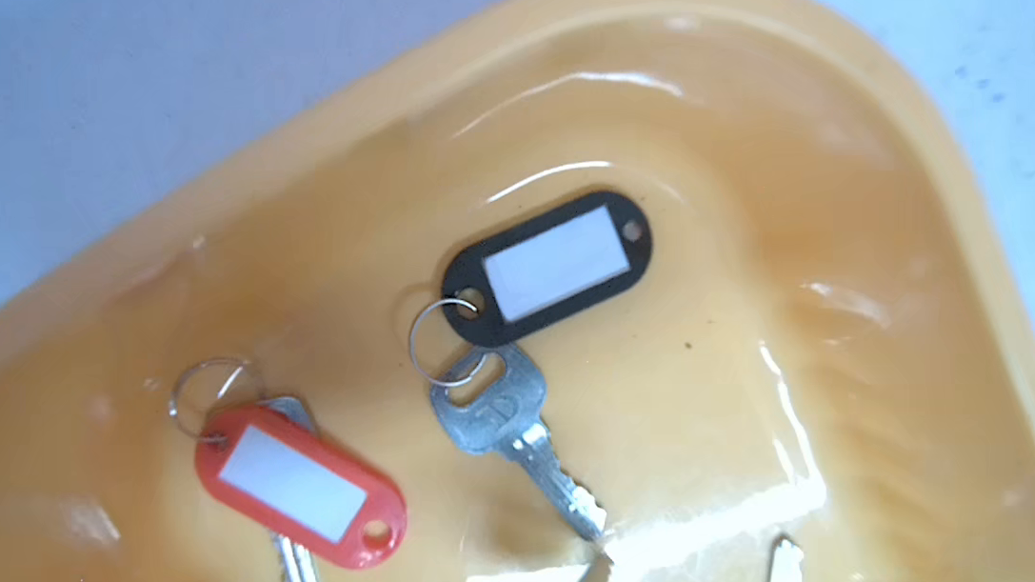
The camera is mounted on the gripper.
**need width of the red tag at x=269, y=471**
That'd be about 2.2 cm.

